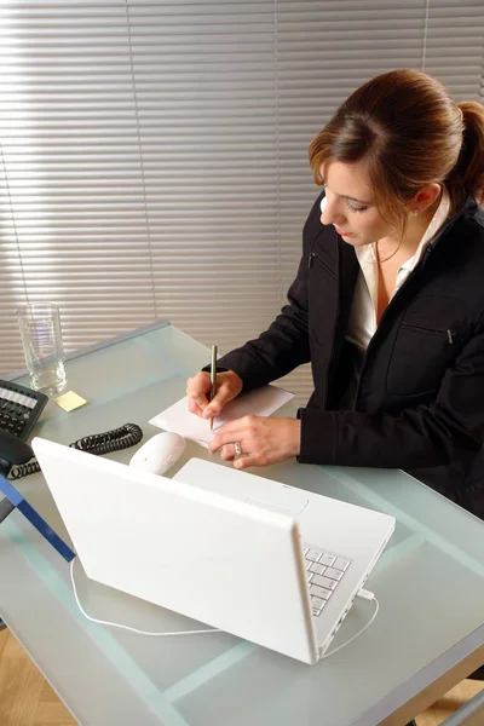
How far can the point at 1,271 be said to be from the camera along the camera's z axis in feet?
8.24

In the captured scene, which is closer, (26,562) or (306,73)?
(26,562)

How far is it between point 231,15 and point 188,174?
1.60 ft

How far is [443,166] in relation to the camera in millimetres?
1199

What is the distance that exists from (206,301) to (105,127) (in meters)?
0.67

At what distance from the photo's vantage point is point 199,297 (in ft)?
8.45

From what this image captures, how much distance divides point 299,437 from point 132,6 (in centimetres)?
152

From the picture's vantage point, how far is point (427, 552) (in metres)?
1.06

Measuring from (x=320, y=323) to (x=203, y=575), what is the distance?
0.77 meters

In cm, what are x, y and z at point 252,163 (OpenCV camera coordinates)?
(3, -64, 235)

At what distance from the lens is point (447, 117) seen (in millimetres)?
1166

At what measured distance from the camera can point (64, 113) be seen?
226 cm

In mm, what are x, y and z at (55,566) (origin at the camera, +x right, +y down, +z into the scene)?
(-270, 294, 1057)

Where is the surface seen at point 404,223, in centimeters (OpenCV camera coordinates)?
(28, -24, 127)

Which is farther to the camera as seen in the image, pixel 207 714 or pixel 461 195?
pixel 461 195

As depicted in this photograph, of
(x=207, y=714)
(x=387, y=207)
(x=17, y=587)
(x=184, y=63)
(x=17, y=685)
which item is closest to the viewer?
(x=207, y=714)

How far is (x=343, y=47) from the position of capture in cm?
218

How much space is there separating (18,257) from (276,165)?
92 cm

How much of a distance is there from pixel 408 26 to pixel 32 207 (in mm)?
1297

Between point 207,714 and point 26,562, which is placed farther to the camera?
point 26,562

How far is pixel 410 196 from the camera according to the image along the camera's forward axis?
1220 millimetres

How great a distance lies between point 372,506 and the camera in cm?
115

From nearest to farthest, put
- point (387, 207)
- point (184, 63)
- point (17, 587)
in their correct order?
point (17, 587) < point (387, 207) < point (184, 63)
